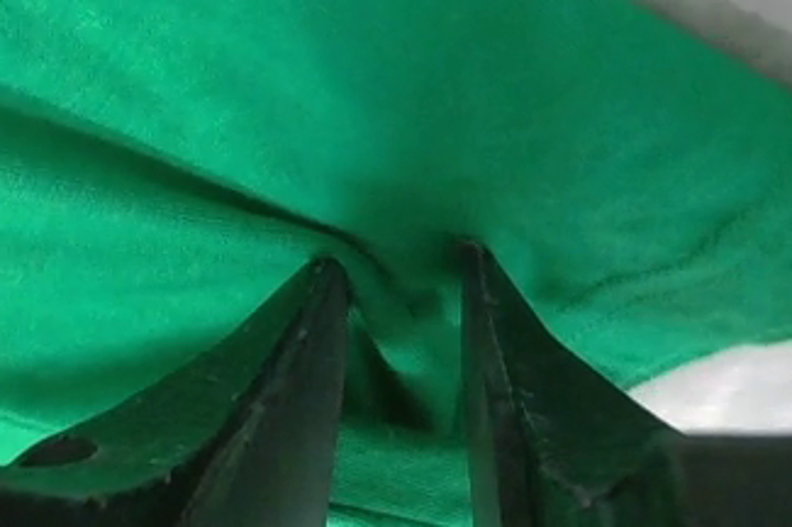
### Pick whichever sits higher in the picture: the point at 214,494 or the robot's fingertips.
the robot's fingertips

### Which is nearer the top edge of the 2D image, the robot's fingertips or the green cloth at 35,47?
the green cloth at 35,47

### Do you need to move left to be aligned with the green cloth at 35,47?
yes

